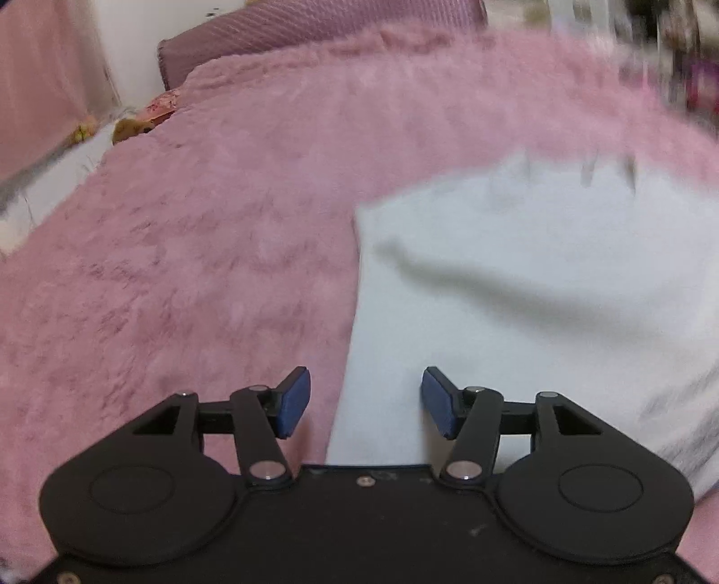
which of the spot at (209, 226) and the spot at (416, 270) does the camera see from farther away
Between the spot at (416, 270) and the spot at (209, 226), the one that lies farther from the camera is the spot at (209, 226).
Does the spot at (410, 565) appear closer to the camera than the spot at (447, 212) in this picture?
yes
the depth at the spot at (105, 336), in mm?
The depth of the spot at (105, 336) is 235 millimetres.
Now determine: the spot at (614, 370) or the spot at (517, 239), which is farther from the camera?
In this photo, of the spot at (614, 370) and the spot at (517, 239), the more distant one is the spot at (517, 239).
